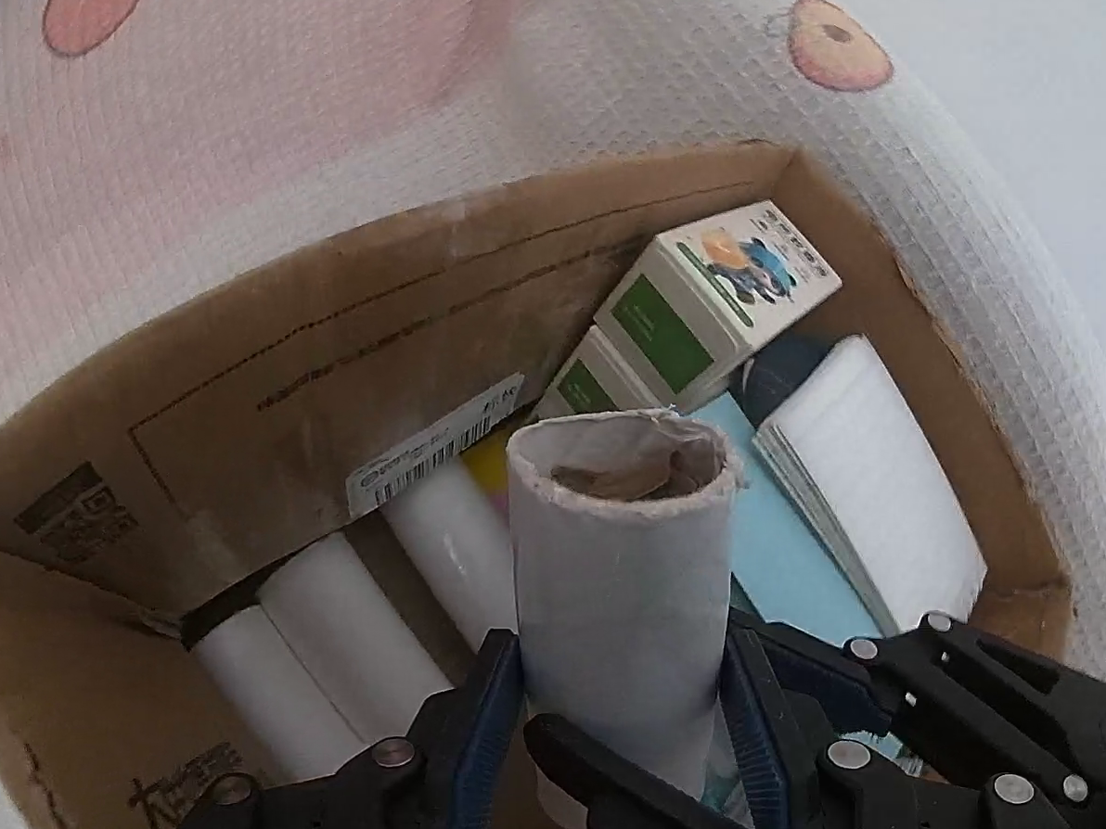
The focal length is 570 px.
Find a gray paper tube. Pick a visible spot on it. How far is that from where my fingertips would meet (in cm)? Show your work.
Where the fingertips would meet: pixel (631, 648), depth ~ 13.1 cm
Gray paper tube: pixel (619, 570), depth ~ 8.9 cm
Forward = object depth - fingertip depth = 8.9 - 13.1 = -4.2 cm
Right of the fingertips ~ -0.2 cm
Down from the fingertips ~ -2.4 cm
Straight-line distance = sqrt(forward**2 + right**2 + down**2) = sqrt((-4.2)**2 + (-0.2)**2 + (-2.4)**2) = 4.8 cm
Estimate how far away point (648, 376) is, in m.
0.195
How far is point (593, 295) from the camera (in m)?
0.187
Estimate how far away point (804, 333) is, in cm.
21.9
